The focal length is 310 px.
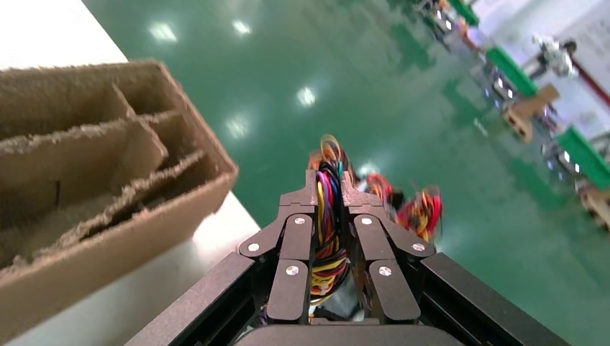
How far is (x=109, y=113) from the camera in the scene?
53.4 centimetres

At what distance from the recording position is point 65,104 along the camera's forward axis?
19.12 inches

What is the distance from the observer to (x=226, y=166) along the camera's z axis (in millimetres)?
505

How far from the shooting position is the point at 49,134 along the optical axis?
0.503m

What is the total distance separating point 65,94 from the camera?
0.476 meters

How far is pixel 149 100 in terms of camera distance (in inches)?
23.15
